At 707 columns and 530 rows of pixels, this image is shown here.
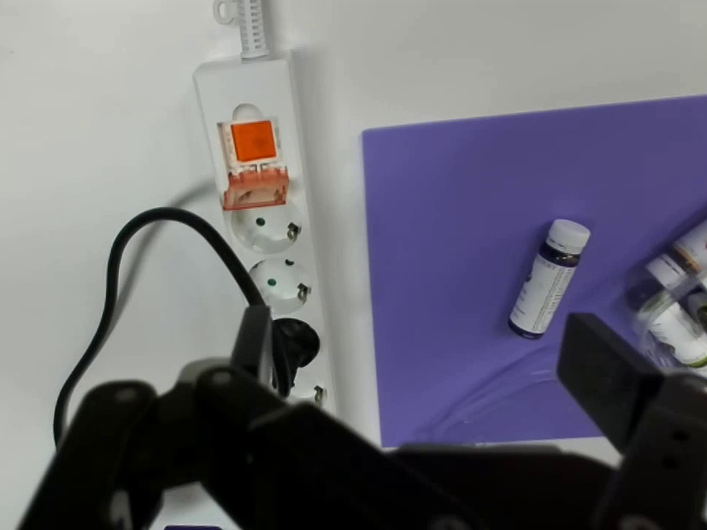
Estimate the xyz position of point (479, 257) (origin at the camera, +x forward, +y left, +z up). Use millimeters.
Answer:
(370, -84, 5)

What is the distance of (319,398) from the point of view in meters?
0.385

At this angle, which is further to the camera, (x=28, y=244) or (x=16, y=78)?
(x=28, y=244)

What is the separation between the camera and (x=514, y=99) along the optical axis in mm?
320

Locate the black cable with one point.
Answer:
(160, 214)

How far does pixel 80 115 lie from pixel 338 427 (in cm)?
29.4

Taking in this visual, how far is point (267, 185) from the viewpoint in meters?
0.293

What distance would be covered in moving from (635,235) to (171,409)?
1.119 ft

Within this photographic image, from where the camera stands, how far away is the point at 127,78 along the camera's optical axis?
0.302 m

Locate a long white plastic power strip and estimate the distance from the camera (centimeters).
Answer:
[276, 255], 32.8 centimeters

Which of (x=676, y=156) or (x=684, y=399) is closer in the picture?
(x=684, y=399)

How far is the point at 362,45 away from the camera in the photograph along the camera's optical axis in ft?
0.985

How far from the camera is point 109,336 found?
15.45 inches

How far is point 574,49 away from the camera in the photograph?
12.14 inches

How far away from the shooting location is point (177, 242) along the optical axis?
1.166 ft

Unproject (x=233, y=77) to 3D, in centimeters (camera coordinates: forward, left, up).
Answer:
(27.1, 6.1, 9.5)

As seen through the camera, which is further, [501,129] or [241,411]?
[501,129]

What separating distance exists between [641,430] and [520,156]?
0.865 feet

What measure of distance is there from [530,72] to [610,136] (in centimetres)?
6.5
